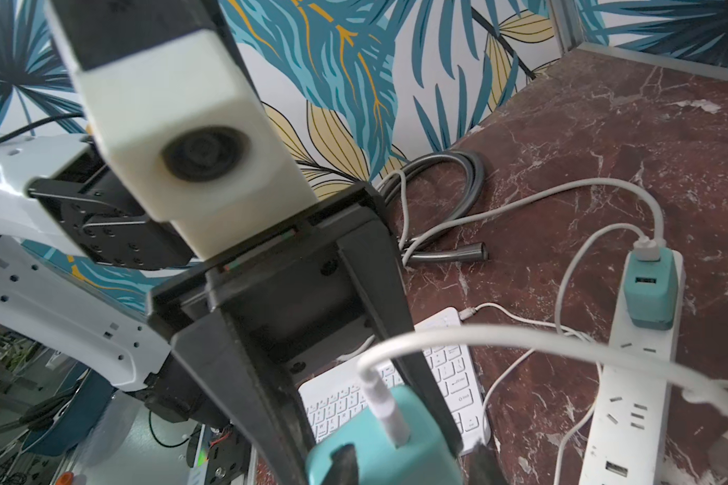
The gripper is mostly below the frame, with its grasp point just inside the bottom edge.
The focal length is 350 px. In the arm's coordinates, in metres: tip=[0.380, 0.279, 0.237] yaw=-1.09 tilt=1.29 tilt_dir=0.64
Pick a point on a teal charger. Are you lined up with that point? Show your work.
Teal charger: pixel (410, 478)
Going straight down, the gripper lands at: (421, 468)
Gap right in the picture ≈ -0.004 m
Gap up in the picture ≈ -0.001 m
Picture right, in the arm's axes = (cos(yaw), sin(yaw)) = (cos(-1.09), sin(-1.09)) = (0.462, -0.887)
Picture up, in the arm's axes = (-sin(yaw), cos(yaw)) = (0.887, 0.462)
Move = gap right × picture right + gap up × picture up = -0.004 × (0.462, -0.887) + (-0.001) × (0.887, 0.462) = (-0.003, 0.003) m
New position = tip + move = (0.380, 0.279) + (-0.003, 0.003) = (0.377, 0.282) m
Length of the move = √((-0.003)² + 0.003²) = 0.004 m
Lined up (within 0.02 m)? 0.004 < 0.02, so yes
